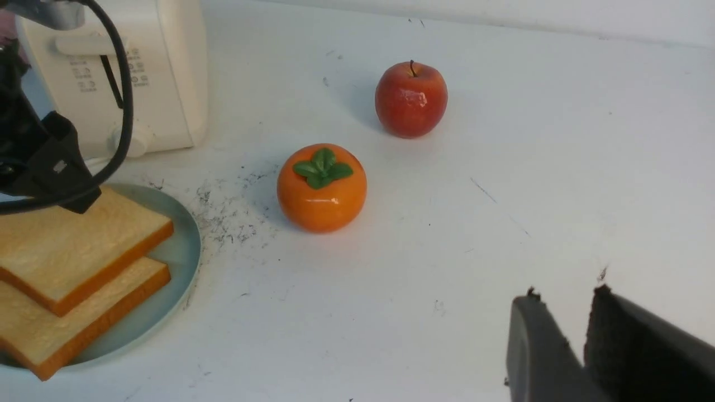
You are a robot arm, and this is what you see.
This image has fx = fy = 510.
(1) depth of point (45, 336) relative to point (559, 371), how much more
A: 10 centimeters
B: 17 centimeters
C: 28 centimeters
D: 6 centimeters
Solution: C
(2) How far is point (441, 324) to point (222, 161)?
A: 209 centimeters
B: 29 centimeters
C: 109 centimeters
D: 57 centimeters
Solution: B
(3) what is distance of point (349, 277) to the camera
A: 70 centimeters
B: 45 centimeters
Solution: B
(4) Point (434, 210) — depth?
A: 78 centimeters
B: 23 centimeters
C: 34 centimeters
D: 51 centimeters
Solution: D
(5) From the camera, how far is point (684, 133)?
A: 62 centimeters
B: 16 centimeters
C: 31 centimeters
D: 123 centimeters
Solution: A
